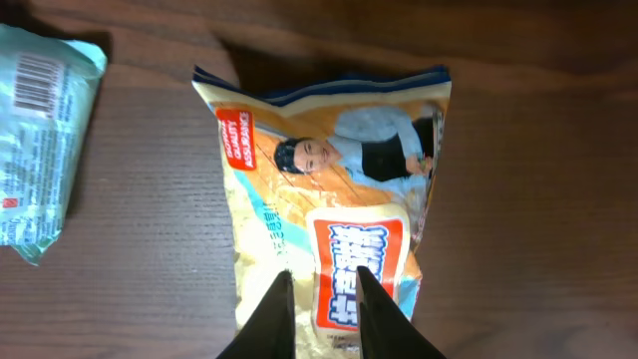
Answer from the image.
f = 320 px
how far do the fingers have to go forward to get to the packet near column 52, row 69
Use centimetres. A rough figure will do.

around 8 centimetres

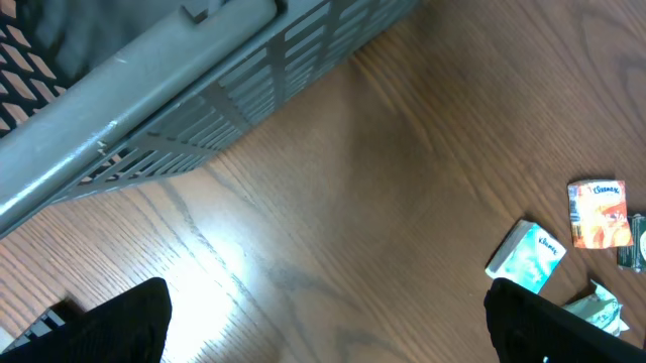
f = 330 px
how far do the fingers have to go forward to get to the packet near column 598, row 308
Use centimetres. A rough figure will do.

around 19 centimetres

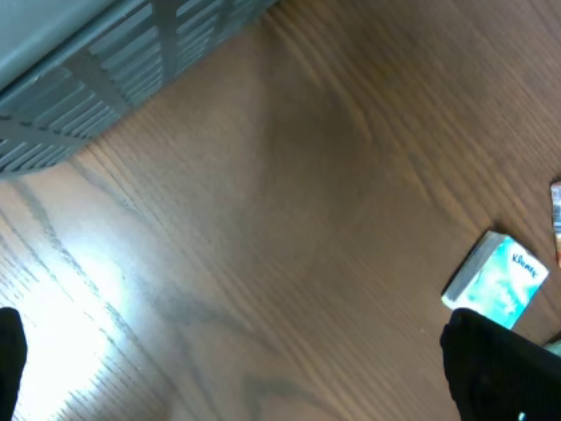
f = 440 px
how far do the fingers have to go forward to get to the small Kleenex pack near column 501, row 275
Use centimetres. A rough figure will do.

around 21 centimetres

